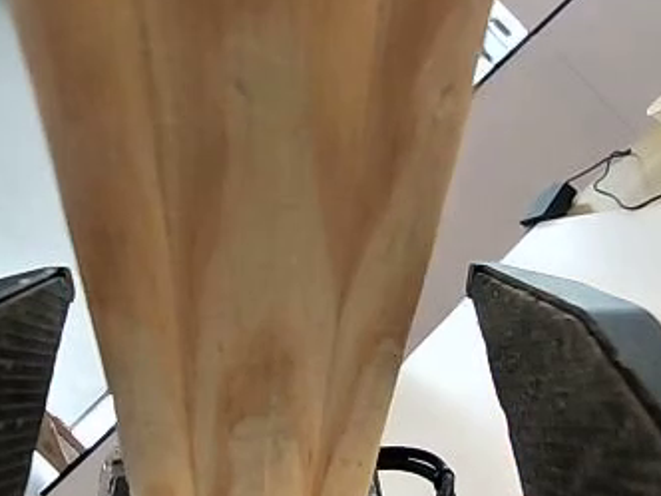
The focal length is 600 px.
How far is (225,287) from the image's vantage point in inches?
3.42

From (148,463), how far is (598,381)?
2.88 inches

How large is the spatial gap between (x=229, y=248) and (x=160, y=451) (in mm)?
41

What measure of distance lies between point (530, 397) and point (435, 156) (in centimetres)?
3.7

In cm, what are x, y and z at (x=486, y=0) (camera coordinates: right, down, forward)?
(1.8, -2.9, 7.5)

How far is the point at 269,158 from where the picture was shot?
75 millimetres

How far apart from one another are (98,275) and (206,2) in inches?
1.61

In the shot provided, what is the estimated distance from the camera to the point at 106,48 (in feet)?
0.21

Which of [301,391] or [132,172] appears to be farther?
[301,391]

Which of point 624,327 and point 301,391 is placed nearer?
point 624,327

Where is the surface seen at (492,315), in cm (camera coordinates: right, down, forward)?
(2.7, 1.1, 10.4)

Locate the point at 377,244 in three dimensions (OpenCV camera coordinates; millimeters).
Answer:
(7, -1, 88)

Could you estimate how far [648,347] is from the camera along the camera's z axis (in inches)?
2.77

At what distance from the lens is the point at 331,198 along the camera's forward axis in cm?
8.1

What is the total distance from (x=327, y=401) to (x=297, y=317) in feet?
0.07

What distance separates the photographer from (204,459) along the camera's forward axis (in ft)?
0.33

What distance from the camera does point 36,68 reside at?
0.07 m

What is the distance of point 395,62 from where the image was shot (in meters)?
0.07

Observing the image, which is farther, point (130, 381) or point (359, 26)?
point (130, 381)

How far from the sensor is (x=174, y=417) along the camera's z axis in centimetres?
9.4
